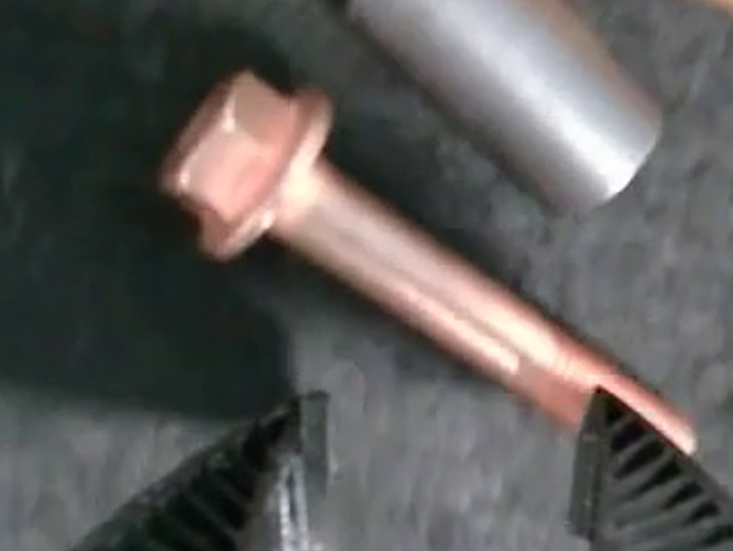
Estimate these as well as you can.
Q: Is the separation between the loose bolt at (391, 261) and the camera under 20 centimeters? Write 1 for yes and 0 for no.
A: 1
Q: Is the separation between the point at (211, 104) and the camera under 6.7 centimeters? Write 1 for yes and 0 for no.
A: 0
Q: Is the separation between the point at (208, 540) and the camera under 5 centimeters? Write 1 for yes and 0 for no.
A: 0
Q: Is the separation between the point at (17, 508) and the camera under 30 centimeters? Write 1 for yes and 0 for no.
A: 1
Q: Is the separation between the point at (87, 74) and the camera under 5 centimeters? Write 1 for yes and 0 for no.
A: 0
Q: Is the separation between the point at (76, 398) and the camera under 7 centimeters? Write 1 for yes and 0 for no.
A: 0
